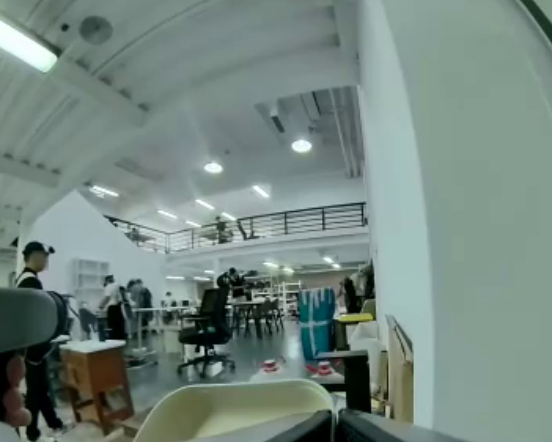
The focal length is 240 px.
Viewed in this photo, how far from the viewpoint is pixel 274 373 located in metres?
1.181

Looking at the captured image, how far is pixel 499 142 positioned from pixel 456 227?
0.104 m

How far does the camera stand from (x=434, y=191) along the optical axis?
0.181m

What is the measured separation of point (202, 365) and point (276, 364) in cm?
203.3

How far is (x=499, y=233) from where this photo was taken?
0.483ft

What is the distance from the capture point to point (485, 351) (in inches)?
4.85

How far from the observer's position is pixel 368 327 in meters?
1.979

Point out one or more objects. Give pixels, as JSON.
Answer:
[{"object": "dish", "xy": [220, 414]}]

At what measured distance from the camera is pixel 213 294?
285.5 cm

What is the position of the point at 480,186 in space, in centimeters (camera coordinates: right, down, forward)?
(17.5, -4.3, 16.5)

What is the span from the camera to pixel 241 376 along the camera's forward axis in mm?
2322

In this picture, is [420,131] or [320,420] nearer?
[320,420]

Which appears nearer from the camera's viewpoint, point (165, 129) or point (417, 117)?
point (417, 117)

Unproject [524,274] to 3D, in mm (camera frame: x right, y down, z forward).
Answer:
(207, 31, 128)

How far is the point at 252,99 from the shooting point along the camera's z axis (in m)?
1.977

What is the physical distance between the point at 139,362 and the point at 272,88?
12.171ft

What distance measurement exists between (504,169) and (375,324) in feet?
7.553

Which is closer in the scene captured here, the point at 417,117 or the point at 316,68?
the point at 417,117
